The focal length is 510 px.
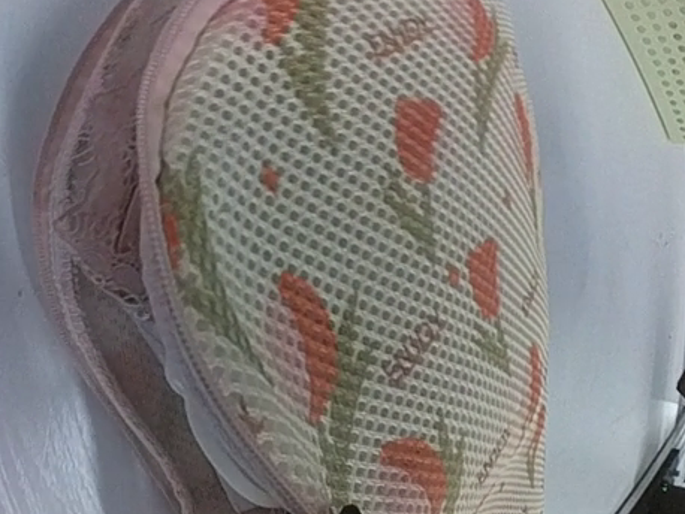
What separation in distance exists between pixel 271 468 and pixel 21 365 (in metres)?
0.09

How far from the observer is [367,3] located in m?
0.11

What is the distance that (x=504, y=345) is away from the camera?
0.14 m

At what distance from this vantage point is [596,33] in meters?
0.35

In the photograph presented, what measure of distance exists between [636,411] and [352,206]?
0.50m

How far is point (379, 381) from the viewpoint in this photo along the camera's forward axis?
4.22 inches

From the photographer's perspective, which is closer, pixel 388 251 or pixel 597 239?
pixel 388 251

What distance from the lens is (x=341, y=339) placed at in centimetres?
10.2

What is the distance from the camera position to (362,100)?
4.19 inches

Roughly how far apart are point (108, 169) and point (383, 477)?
0.289ft

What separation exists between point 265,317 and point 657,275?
1.654 feet

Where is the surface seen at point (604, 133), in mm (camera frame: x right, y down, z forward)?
(205, -97, 356)

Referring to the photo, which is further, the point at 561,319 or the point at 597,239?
the point at 597,239

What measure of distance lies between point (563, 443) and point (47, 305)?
34.6 centimetres

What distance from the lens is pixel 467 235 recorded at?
0.13 meters

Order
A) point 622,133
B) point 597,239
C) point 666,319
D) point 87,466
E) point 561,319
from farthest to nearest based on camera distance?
point 666,319 → point 622,133 → point 597,239 → point 561,319 → point 87,466

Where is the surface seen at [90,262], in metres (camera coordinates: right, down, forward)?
(-0.052, 0.001, 0.098)

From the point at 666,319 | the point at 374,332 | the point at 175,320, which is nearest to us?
the point at 175,320

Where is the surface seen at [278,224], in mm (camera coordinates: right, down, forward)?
(-12, -6, 95)

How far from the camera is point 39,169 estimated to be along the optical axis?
0.392ft

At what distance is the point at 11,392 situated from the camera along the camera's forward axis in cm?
12.0

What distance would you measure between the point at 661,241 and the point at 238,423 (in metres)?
0.53

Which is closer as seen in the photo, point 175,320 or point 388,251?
point 175,320
